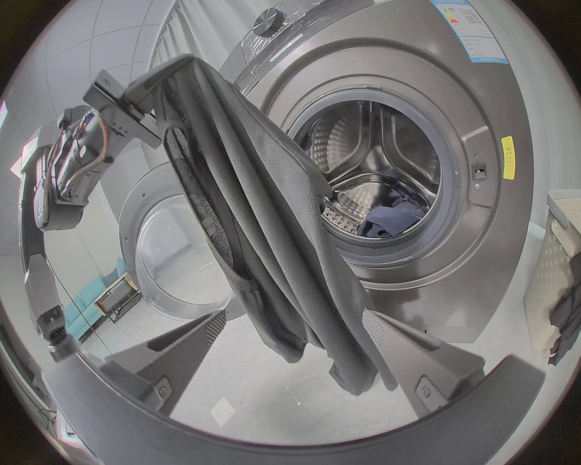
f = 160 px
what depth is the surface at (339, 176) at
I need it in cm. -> Its depth is about 54.8 centimeters.
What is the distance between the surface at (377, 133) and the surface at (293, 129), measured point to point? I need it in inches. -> Estimated: 12.0 inches.
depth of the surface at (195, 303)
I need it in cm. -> About 38.7 centimeters from the camera.
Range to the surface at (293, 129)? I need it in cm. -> Estimated at 24.7 centimeters.
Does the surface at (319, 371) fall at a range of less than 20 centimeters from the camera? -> nope
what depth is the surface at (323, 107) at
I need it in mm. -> It's about 197 millimeters away.
